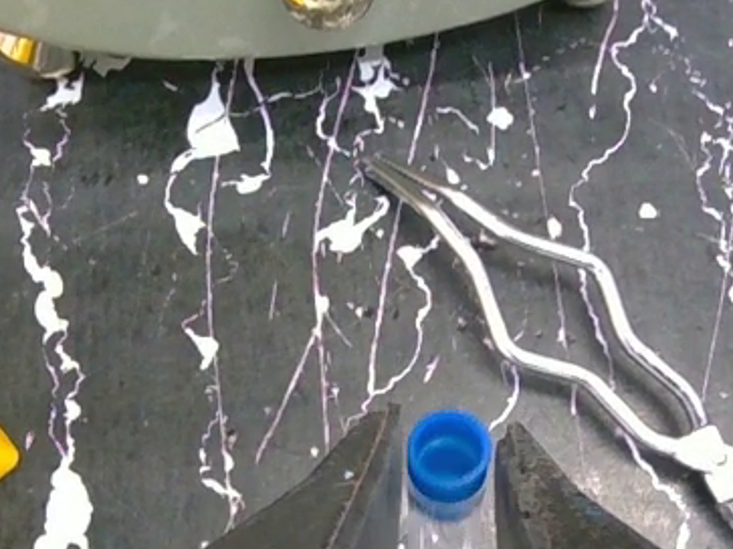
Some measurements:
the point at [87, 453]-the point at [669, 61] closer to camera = point at [87, 453]
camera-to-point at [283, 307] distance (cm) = 22.8
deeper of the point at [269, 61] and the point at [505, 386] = point at [269, 61]
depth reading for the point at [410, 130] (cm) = 24.6
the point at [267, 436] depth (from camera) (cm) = 21.6
